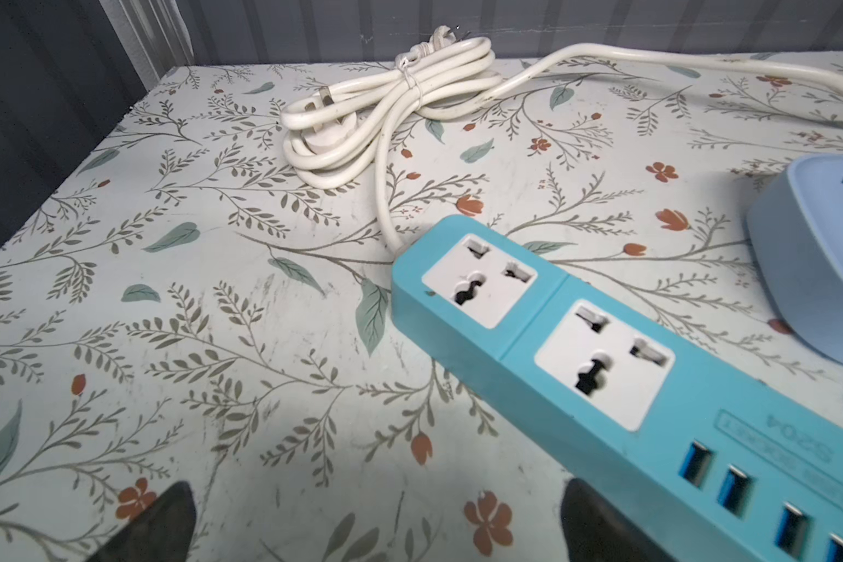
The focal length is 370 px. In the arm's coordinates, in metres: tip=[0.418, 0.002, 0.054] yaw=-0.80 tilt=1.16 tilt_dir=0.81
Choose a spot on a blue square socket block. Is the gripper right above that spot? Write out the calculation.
Blue square socket block: at (765, 497)
Spot straight below the gripper: (384, 533)
Gap right in the picture ≈ 0.103 m
Gap up in the picture ≈ 0.001 m
Picture right, in the arm's axes = (cos(yaw), sin(yaw)) = (cos(-0.80), sin(-0.80)) = (0.697, -0.717)
Picture up, in the arm's axes = (-sin(yaw), cos(yaw)) = (0.717, 0.697)
Move = gap right × picture right + gap up × picture up = 0.103 × (0.697, -0.717) + 0.001 × (0.717, 0.697) = (0.073, -0.073) m
Goal = tip + move = (0.418, 0.002) + (0.073, -0.073) = (0.491, -0.071) m
Length of the move = √(0.073² + (-0.073)²) = 0.103 m
Lined up (within 0.02 m)? 0.103 ≥ 0.02, so no
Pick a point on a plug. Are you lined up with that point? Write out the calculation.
Plug: at (608, 360)
Spot straight below the gripper: (384, 533)
Gap right in the picture ≈ 0.077 m
Gap up in the picture ≈ 0.041 m
Picture right, in the arm's axes = (cos(yaw), sin(yaw)) = (cos(-0.80), sin(-0.80)) = (0.697, -0.717)
Picture up, in the arm's axes = (-sin(yaw), cos(yaw)) = (0.717, 0.697)
Move = gap right × picture right + gap up × picture up = 0.077 × (0.697, -0.717) + 0.041 × (0.717, 0.697) = (0.083, -0.027) m
Goal = tip + move = (0.418, 0.002) + (0.083, -0.027) = (0.501, -0.025) m
Length of the move = √(0.083² + (-0.027)²) = 0.087 m
Lined up (within 0.02 m)? 0.087 ≥ 0.02, so no
